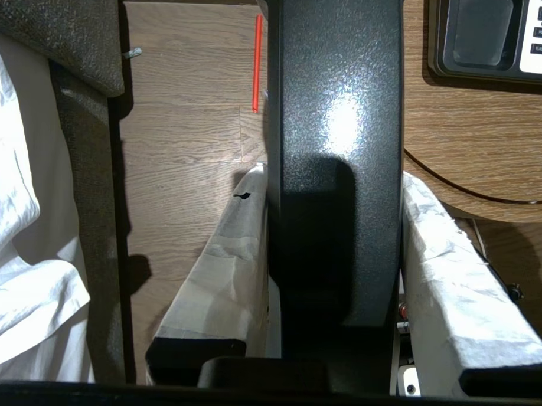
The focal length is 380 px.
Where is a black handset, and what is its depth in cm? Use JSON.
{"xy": [333, 99], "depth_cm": 8.7}
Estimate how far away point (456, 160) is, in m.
0.358
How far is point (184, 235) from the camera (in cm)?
87.6
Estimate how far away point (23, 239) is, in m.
0.389
